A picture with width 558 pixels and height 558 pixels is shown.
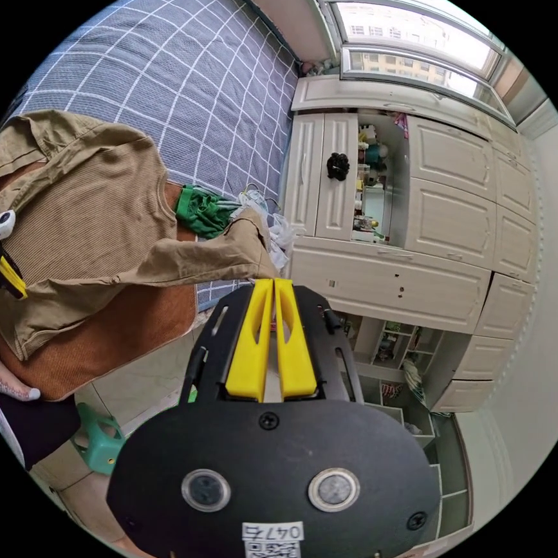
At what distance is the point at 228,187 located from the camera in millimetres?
979

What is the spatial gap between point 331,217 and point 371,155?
0.99 meters

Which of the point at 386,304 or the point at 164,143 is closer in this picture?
the point at 164,143

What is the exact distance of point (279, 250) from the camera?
1.36 m

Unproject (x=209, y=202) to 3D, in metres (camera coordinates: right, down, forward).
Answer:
(-0.345, -0.381, 0.820)

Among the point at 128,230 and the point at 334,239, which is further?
the point at 334,239

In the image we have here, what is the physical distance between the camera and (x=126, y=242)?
1.700 feet

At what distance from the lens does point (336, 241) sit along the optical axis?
1325mm

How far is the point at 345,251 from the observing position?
1317 millimetres

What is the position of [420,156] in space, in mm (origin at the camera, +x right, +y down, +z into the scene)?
(1108, -978, 970)

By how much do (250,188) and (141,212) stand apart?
2.547 ft

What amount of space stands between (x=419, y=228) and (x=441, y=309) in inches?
27.28

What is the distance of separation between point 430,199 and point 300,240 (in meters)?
1.10

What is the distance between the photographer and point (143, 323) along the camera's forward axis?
2.106 ft

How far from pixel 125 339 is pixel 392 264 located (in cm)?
167.6

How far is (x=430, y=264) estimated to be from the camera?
1.11 metres

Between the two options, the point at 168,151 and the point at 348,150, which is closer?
the point at 168,151

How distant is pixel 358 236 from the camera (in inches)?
52.10

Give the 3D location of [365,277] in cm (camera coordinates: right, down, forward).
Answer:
(66.4, -1.4, 130.2)

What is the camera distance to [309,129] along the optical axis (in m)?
1.27

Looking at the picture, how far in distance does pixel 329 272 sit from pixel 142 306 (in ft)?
4.08
